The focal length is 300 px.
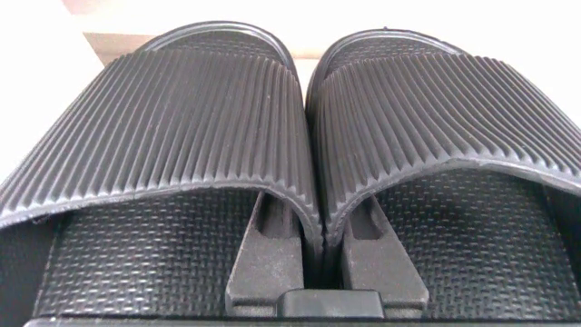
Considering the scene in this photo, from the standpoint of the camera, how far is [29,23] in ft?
0.63

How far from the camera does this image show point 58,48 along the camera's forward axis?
0.22m

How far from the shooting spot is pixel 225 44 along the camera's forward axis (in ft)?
0.60

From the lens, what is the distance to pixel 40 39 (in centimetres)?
20.4
